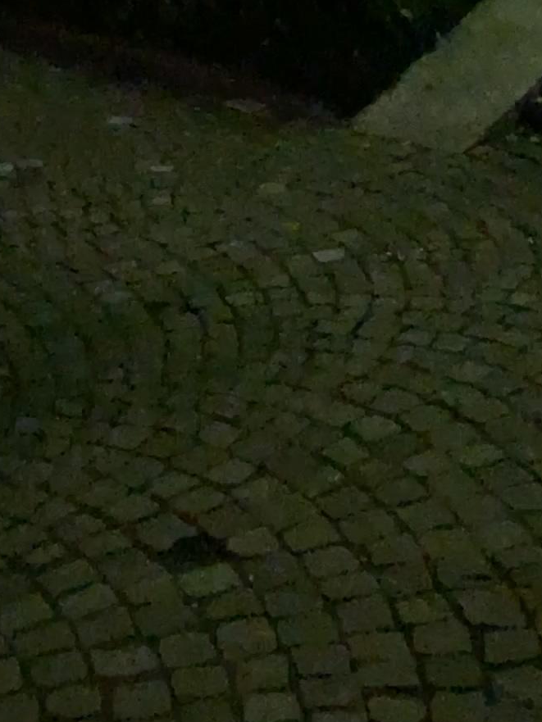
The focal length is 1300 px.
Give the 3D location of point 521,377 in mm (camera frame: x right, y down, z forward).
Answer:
(575, 40, 3025)

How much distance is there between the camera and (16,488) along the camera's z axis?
272 cm

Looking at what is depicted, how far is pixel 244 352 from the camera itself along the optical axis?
10.6 ft

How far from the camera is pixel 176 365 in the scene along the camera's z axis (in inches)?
126

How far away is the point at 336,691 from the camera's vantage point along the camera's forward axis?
206 centimetres

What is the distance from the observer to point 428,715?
199 cm

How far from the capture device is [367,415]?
9.51 feet

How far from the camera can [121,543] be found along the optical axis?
8.18 ft

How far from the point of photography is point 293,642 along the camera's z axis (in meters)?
2.18

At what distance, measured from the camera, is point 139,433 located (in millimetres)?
2893
